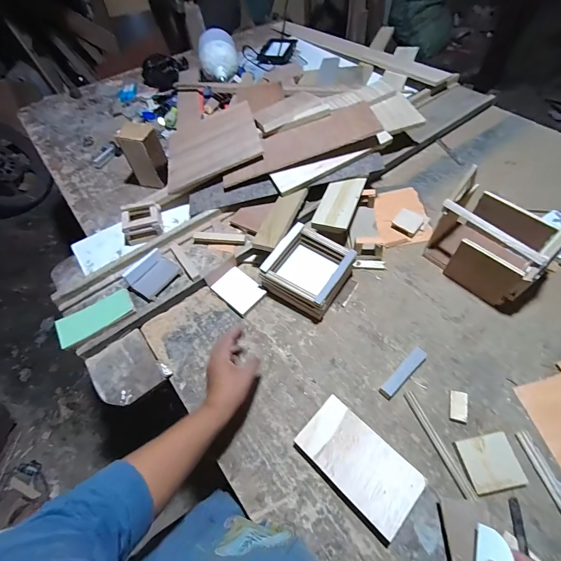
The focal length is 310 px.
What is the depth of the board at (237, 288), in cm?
65.7
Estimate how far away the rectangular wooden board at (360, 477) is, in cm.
47.6
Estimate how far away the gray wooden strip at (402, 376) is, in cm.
54.7
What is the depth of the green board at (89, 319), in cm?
62.2
